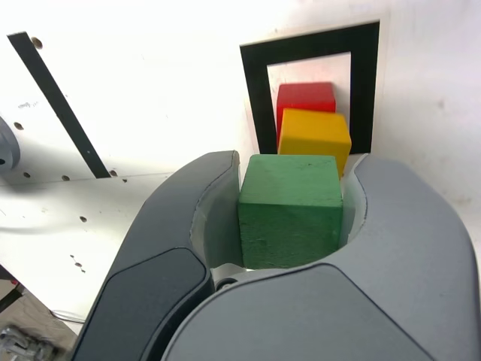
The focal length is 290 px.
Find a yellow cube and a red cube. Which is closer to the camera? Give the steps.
Yellow cube: at (310, 131), depth ≈ 17.3 cm
Red cube: at (301, 95), depth ≈ 20.8 cm
Compare the depths: 17.3 < 20.8
Closer: yellow cube
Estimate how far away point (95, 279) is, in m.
0.472
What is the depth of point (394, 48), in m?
0.203
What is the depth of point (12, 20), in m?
0.233
